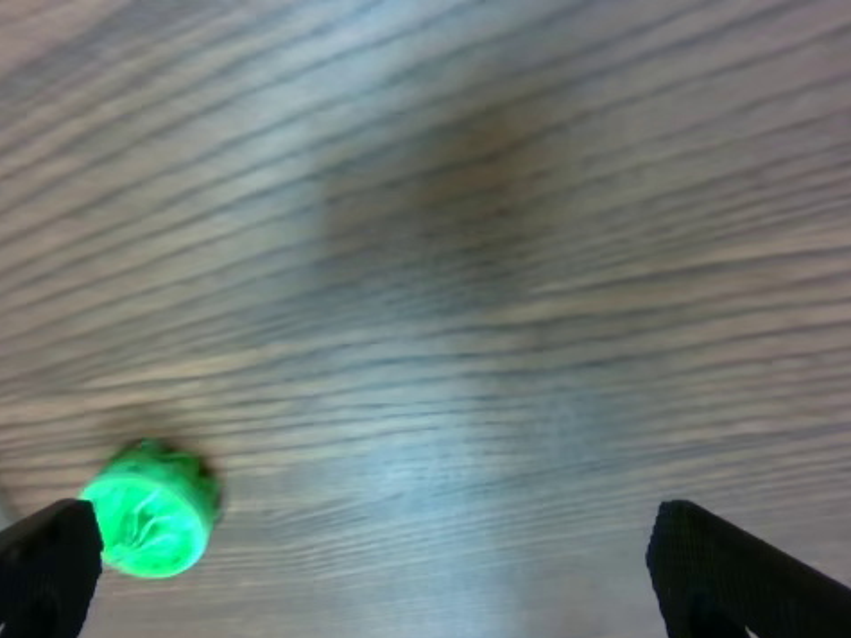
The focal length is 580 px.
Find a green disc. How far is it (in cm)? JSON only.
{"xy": [149, 493], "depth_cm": 21.7}
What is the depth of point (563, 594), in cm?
24.3
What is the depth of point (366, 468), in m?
0.228
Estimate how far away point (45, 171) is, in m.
0.193
